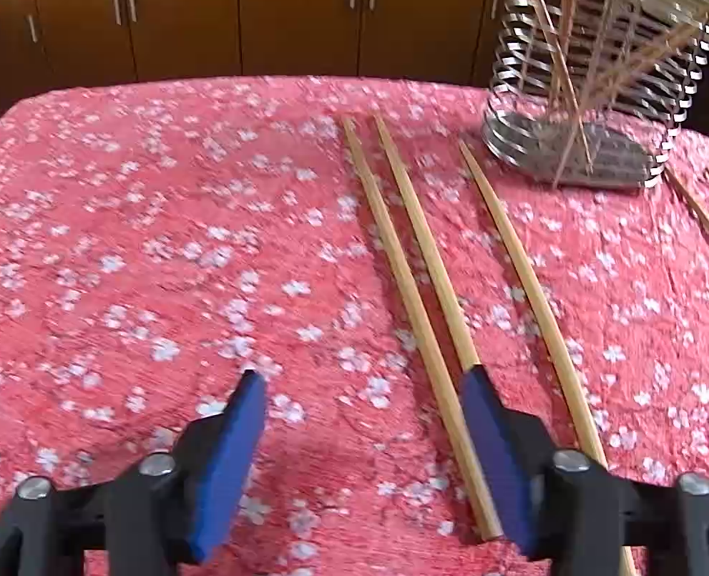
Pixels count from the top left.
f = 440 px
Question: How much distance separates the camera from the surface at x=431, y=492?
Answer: 12.6 cm

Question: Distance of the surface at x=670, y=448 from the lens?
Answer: 13.2 cm

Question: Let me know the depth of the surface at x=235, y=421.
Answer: 9.2 cm

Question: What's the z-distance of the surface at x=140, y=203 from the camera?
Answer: 21.3 cm

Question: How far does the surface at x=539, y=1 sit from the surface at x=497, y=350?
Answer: 18.0 cm

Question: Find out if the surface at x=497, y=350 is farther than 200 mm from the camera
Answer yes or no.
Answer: no

